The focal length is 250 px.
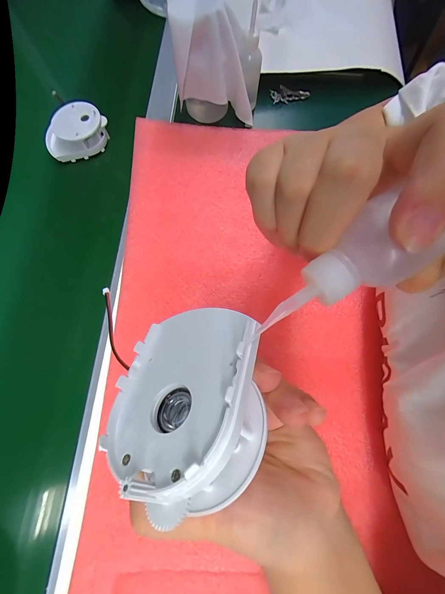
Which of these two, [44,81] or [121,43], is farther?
[44,81]

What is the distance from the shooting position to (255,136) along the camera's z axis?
0.340 meters

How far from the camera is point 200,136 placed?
337 millimetres

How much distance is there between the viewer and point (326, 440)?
247mm

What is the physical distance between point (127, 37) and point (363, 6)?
19.01 inches

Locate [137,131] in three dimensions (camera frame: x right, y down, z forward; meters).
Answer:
(-0.112, -0.217, 0.333)

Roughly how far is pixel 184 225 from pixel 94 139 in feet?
0.611

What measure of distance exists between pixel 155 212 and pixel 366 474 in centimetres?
35.4

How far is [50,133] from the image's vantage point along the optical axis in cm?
32.8

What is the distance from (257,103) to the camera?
0.367 meters

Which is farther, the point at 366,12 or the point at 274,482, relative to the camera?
the point at 366,12

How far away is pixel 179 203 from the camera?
314 mm

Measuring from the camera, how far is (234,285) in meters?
0.286

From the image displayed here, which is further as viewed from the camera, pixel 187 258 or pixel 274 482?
pixel 187 258

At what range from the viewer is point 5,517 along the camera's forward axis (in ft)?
2.252

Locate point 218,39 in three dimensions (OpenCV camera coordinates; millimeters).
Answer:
(-4, -284, 280)

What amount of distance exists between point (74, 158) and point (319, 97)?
0.362m

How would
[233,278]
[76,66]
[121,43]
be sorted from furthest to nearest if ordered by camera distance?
[76,66] → [121,43] → [233,278]

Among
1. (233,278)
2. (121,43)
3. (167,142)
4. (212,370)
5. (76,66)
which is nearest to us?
(212,370)

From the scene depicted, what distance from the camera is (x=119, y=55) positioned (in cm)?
60.2

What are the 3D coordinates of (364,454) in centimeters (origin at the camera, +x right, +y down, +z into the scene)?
(13.6, 15.2, 24.5)

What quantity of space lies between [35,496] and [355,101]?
1.205 m

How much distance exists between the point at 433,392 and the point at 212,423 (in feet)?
0.616
